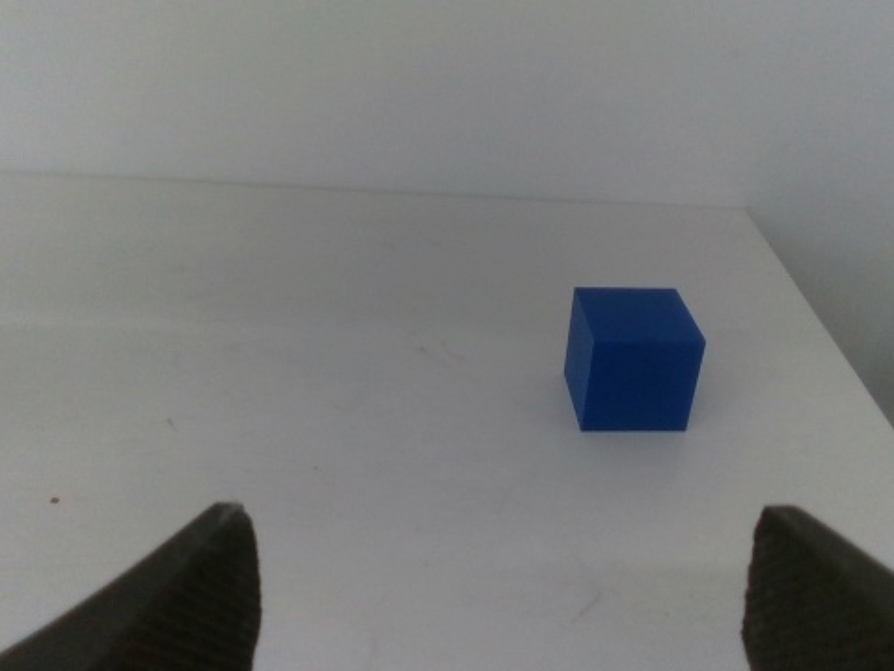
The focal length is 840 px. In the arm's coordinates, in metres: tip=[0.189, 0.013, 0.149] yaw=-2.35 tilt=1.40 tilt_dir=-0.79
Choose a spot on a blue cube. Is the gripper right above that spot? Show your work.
Blue cube: at (636, 338)
Going straight down, the gripper lands: below the image
Gap right in the image ≈ 0.078 m
Gap up in the image ≈ 0.241 m
Image right, in the arm's axes = (cos(yaw), sin(yaw)) = (cos(-2.35), sin(-2.35)) = (-0.703, -0.711)
Image up, in the arm's axes = (-sin(yaw), cos(yaw)) = (0.711, -0.703)
Move = gap right × image right + gap up × image up = 0.078 × (-0.703, -0.711) + 0.241 × (0.711, -0.703) = (0.117, -0.225) m
New position = tip + move = (0.189, 0.013) + (0.117, -0.225) = (0.306, -0.212) m
Distance to move = √(0.117² + (-0.225)²) = 0.254 m
Lined up (within 0.02 m)? 0.254 ≥ 0.02, so no
